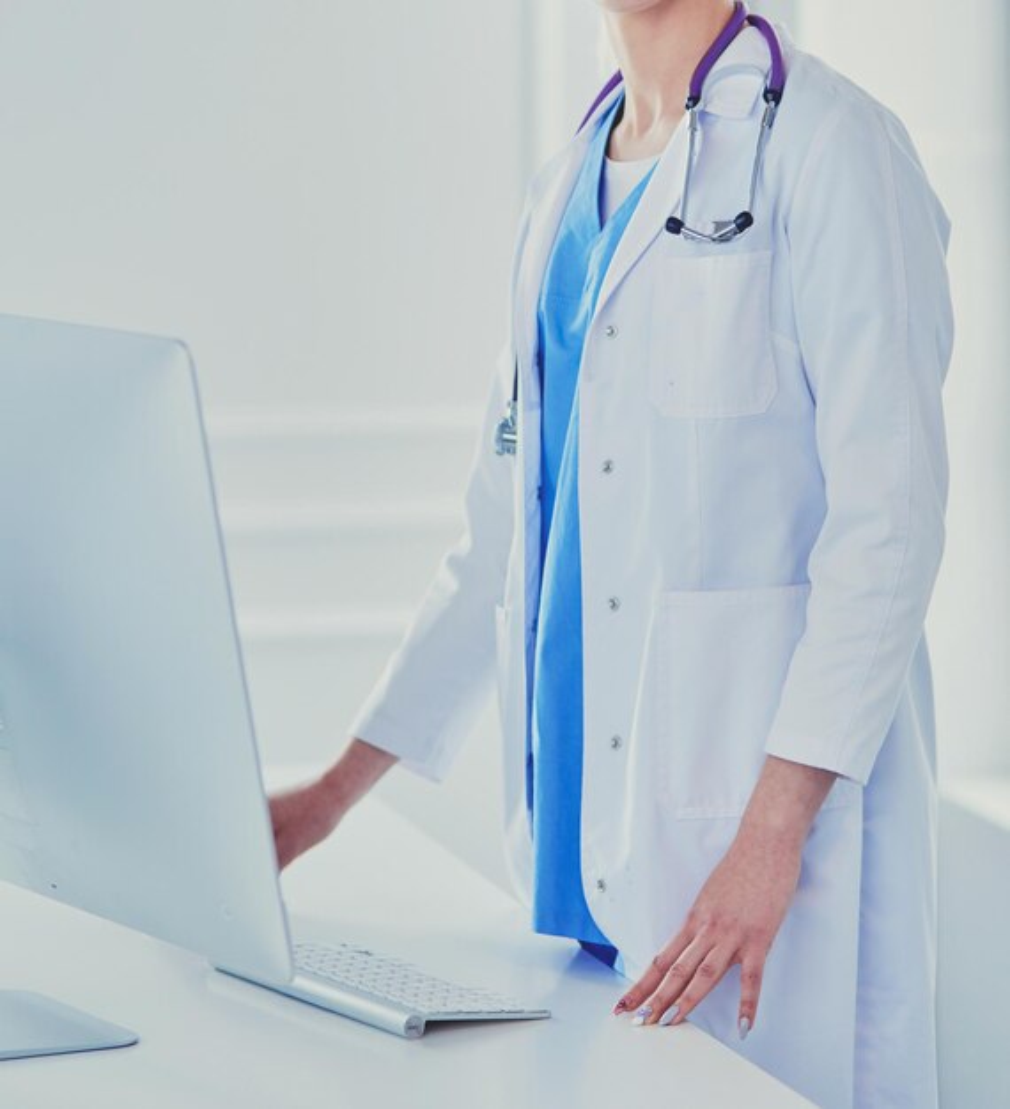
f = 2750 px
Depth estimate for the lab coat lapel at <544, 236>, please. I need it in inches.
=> about 97.5 inches
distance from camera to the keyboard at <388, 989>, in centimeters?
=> about 207.4 centimeters
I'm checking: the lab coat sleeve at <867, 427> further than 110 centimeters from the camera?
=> yes
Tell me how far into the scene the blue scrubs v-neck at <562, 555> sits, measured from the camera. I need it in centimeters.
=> about 235.8 centimeters
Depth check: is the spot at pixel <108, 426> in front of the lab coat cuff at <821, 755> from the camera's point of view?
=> yes
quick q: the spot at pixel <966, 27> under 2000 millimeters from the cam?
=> no
